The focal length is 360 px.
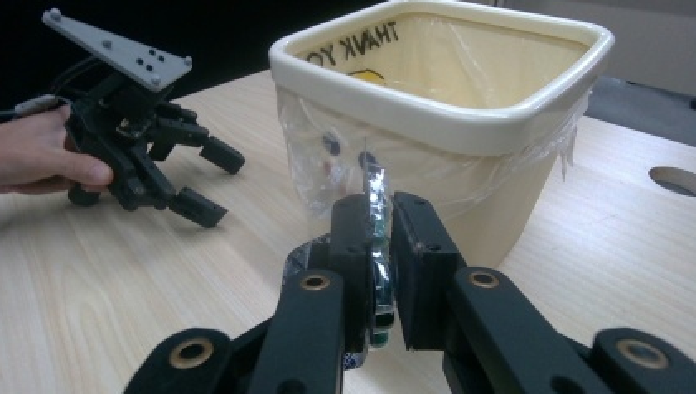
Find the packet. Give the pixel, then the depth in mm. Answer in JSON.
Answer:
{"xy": [375, 201], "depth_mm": 100}

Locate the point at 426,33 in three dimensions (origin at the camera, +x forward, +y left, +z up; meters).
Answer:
(0.293, -0.064, 0.133)

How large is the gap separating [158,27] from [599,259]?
88.4cm

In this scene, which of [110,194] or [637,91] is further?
[637,91]

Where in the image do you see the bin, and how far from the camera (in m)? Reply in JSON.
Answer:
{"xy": [458, 123], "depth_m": 0.142}

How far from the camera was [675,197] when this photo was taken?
33.0 centimetres

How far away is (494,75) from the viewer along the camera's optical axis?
0.896ft

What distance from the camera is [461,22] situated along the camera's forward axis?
272 mm

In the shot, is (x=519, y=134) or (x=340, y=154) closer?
(x=519, y=134)

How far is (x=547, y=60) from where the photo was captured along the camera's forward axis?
24.2 centimetres

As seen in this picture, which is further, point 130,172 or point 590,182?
point 590,182

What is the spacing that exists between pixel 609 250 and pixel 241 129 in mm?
391

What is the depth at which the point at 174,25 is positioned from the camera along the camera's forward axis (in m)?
0.79

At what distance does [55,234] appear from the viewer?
306 millimetres

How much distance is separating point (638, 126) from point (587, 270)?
6.543 feet

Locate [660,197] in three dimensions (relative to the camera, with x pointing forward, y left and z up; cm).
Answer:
(33.0, -28.7, -0.1)

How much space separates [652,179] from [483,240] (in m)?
0.27

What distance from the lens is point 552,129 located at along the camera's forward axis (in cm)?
17.0

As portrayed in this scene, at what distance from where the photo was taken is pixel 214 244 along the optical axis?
0.29 m
